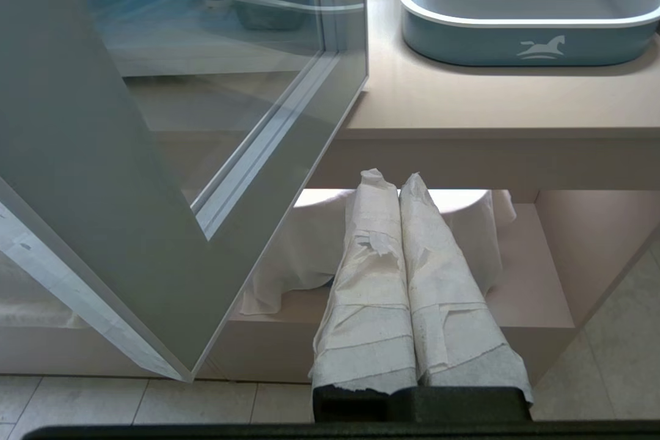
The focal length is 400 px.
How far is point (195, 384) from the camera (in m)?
1.150
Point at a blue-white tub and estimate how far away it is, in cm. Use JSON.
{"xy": [536, 30], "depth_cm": 47.8}
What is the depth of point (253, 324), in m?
0.852
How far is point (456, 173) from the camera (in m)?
0.492
